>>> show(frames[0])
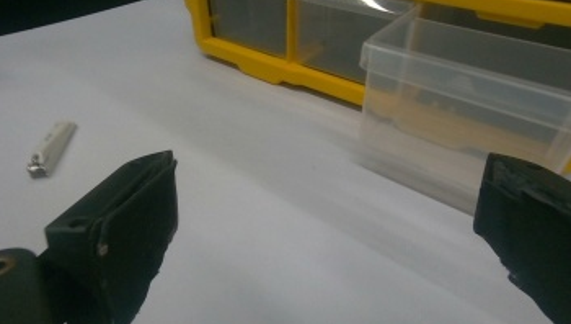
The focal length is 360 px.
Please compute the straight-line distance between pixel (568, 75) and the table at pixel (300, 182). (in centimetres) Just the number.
18.3
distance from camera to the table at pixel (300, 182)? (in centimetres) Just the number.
26.5
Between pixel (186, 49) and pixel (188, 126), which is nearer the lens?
pixel (188, 126)
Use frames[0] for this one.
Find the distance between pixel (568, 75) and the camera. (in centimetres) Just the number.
21.1
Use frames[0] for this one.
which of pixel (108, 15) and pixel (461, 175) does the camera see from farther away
pixel (108, 15)
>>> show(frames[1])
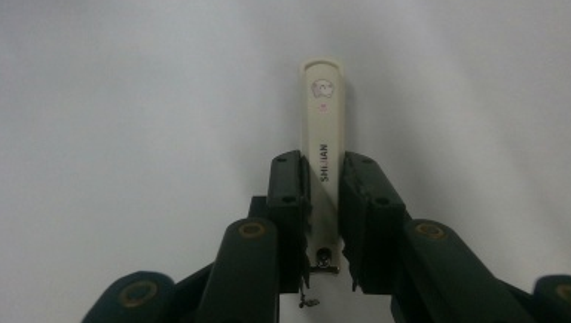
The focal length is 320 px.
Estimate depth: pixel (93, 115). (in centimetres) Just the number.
12.9
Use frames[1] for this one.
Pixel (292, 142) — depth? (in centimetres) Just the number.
12.9
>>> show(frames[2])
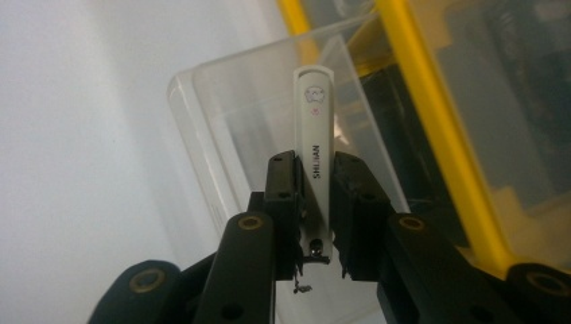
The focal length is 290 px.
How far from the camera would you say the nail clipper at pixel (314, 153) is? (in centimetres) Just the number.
9.1
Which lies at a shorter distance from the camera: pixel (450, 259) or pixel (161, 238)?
pixel (450, 259)
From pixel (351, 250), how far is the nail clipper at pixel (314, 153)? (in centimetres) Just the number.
3.0
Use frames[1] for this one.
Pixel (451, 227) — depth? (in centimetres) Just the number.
12.8
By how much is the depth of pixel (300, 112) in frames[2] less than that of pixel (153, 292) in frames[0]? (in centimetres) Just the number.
10.7
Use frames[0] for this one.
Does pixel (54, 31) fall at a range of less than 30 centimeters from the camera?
no
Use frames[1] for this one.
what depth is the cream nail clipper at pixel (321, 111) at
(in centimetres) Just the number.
8.9
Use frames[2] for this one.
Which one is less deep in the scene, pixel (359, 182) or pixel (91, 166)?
pixel (359, 182)
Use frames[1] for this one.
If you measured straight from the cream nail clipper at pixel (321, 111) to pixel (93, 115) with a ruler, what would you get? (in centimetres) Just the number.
9.6
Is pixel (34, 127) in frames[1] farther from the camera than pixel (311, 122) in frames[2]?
yes
